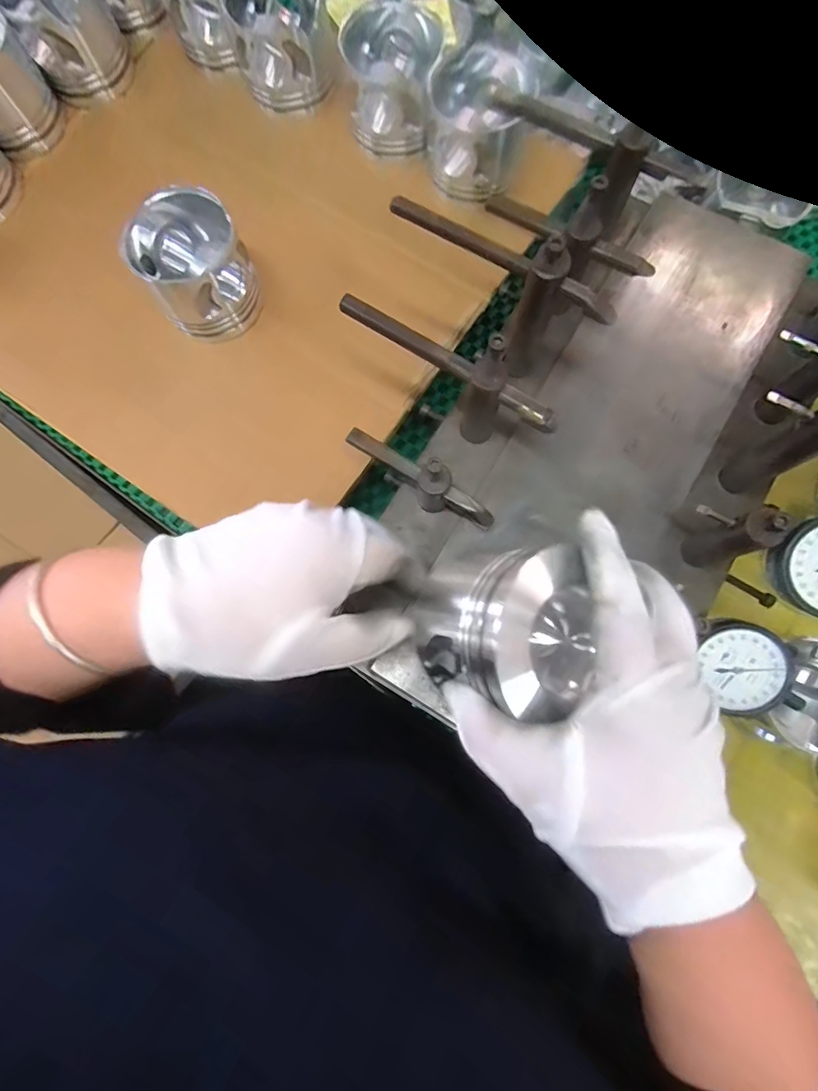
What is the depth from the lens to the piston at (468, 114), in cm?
43.6
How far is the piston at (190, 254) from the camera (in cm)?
40.4
